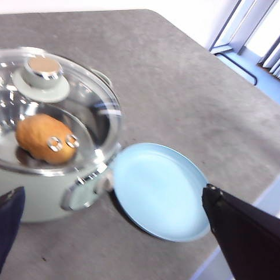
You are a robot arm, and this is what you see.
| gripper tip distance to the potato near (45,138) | 10 in. |
